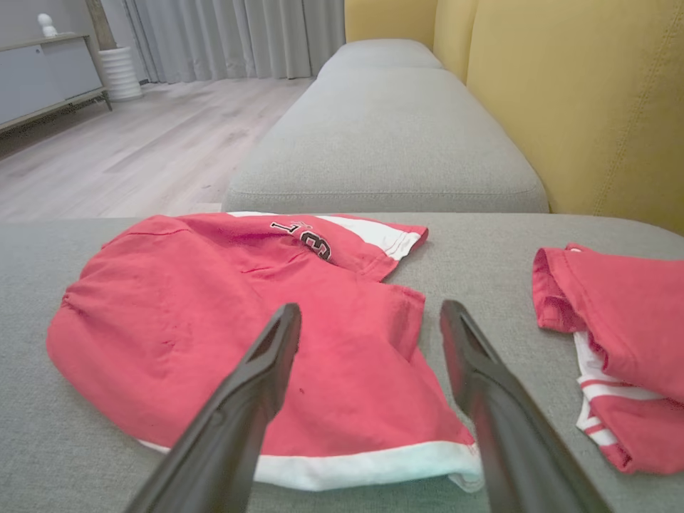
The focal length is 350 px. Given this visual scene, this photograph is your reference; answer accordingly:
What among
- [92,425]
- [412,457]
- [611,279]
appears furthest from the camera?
[611,279]

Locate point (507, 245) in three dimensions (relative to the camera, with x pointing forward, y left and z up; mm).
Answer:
(344, -167, 11)

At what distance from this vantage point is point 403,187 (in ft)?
1.840

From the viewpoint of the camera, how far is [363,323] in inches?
8.49

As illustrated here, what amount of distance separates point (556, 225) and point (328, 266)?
0.930 ft

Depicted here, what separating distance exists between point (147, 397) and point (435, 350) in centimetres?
17.7

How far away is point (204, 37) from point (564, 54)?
3.646 metres

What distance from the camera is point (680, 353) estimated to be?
18.7cm

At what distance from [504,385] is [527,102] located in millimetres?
829

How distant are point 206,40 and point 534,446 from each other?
4.107 meters

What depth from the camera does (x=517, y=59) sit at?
2.679 feet

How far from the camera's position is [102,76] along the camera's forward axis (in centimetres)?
265.7

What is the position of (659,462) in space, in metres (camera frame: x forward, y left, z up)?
(0.157, -0.164, -0.106)

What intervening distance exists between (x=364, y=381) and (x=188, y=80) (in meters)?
4.118

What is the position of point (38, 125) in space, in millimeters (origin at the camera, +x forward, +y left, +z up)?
(2520, 2071, 891)

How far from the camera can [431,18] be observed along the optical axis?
233.8 centimetres

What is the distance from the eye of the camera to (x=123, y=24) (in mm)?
3241

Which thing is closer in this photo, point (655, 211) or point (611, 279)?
point (611, 279)

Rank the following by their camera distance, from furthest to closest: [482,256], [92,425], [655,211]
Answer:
[655,211] > [482,256] > [92,425]

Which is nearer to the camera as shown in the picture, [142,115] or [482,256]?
[482,256]

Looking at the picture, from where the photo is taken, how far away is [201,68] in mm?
3546

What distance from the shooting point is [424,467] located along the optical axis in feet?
0.472

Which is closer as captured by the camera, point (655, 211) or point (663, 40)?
point (663, 40)
